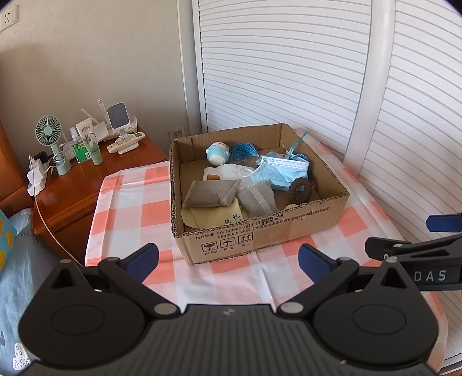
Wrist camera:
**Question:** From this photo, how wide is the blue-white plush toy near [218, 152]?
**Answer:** Close to 4.6cm.

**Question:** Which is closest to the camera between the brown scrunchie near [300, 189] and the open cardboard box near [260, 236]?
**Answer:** That's the open cardboard box.

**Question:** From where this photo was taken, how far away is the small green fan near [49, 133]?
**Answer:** 50.0cm from the camera.

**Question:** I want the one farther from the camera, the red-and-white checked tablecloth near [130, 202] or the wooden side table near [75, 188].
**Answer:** The wooden side table.

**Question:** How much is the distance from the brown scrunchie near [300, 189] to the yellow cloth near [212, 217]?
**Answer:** 15.2cm or so.

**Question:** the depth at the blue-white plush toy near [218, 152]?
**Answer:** Somewhere near 41.6cm.

